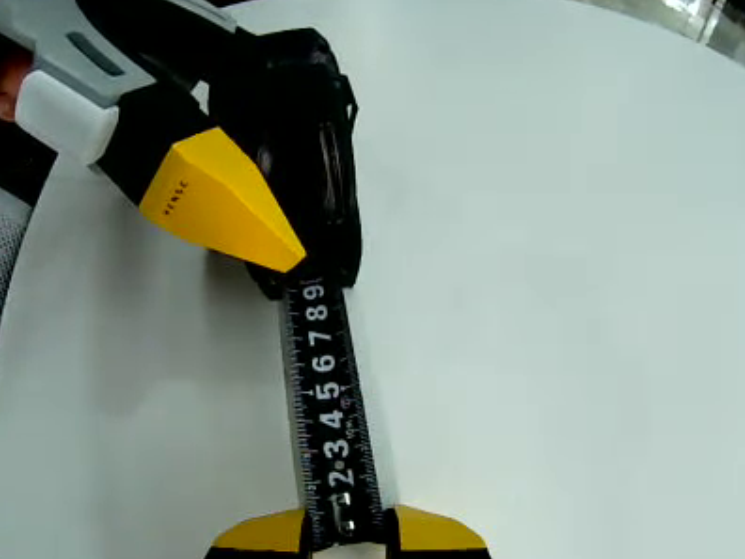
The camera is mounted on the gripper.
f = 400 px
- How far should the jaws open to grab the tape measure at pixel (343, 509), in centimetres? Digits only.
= 2.2
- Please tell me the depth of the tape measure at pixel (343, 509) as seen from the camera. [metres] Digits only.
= 0.106
